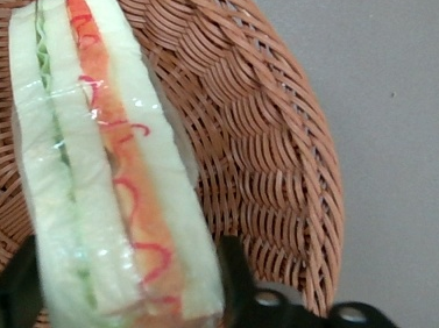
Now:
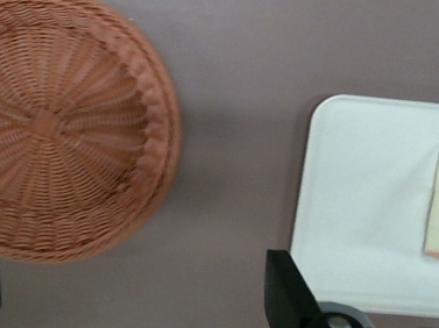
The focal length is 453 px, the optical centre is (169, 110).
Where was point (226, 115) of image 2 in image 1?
hidden
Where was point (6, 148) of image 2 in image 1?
out of view
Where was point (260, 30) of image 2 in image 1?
out of view
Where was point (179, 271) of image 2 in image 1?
out of view
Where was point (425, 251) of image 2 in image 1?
out of view
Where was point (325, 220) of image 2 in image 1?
out of view
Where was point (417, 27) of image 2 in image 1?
out of view
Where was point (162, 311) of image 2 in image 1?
out of view
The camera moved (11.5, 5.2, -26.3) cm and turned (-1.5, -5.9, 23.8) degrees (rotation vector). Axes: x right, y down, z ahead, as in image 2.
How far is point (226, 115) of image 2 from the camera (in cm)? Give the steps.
In image 1: hidden, so can't triangulate
Depth ≈ 52.0 cm
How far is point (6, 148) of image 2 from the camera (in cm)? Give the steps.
In image 1: out of view, so can't triangulate
Depth ≈ 50.9 cm
